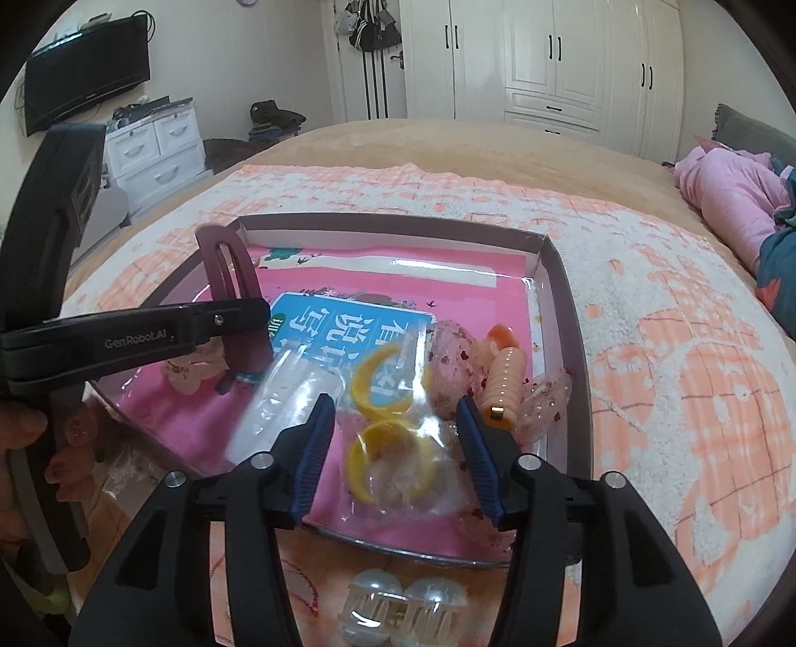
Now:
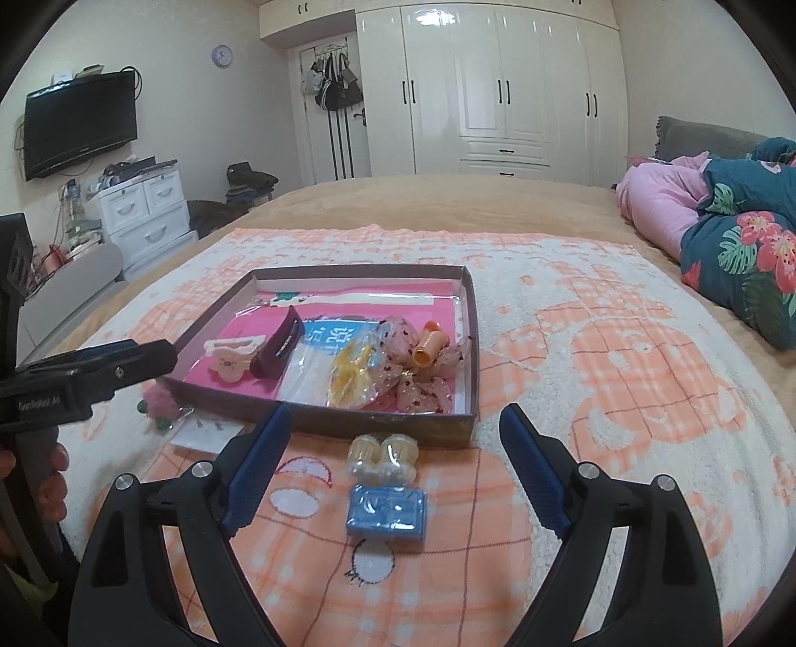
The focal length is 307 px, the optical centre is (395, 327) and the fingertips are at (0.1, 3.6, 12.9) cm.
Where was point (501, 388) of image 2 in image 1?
[599, 460]
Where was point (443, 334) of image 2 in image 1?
[520, 354]
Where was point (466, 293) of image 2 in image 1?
[552, 280]
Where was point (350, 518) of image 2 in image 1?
out of view
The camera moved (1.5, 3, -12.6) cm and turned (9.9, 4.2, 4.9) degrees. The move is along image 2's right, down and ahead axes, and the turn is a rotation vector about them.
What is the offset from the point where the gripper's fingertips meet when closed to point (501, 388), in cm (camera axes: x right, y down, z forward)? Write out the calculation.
In image 1: (599, 460)
Lens distortion: too large to triangulate
Estimated depth ≈ 24.4 cm
Right of the camera ≈ 8.9 cm
Down from the camera ≈ 5.2 cm
From the fingertips = (right, down, depth) - fingertips = (8.9, 5.2, 24.4) - (0.1, 3.6, 12.9) = (8.8, 1.6, 11.5) cm
Would closing now pinch that exact spot? no
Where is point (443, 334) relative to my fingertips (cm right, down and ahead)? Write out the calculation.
In image 1: (520, 354)
Lens distortion: small
With the camera's turn undone = (520, 354) rotated by (-9.9, -4.2, -4.9) degrees = (502, 397)
Disparity in y = 397 - 334 = 63 px
Pixels from centre = 397 - 327 = 70 px
Depth = (focal length * move down - pixels from centre * move ahead) / disparity = (307 * 3 - 70 * (-12.6)) / 63 = (921 - (-882)) / 63 = 1803 / 63 = 28.6 cm
Right of the camera = (x - centre x) * depth / focal length = (443 - 395) * 28.6 / 307 = 4.5 cm
Down from the camera = (y - centre y) * depth / focal length = (334 - 327) * 28.6 / 307 = 0.7 cm
From the fingertips = (right, down, depth) - fingertips = (4.5, 0.7, 28.6) - (0.1, 3.6, 12.9) = (4.4, -2.9, 15.7) cm
Would closing now pinch that exact spot? no
